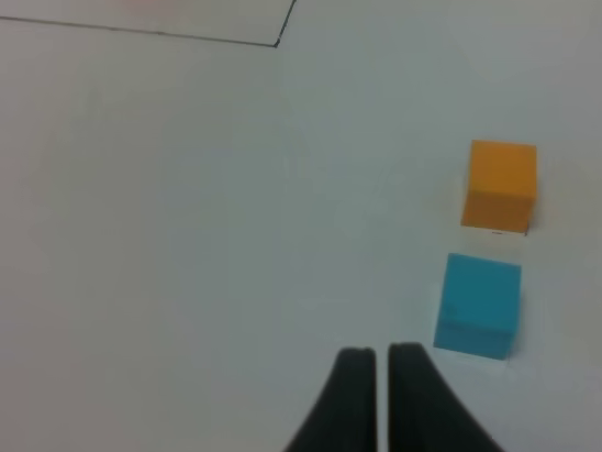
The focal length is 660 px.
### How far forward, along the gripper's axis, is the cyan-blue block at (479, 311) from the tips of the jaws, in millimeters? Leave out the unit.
204

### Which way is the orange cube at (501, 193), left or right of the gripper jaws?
right

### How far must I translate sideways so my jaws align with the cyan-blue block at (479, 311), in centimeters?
6.5 right

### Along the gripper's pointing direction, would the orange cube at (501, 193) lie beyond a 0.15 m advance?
Yes.

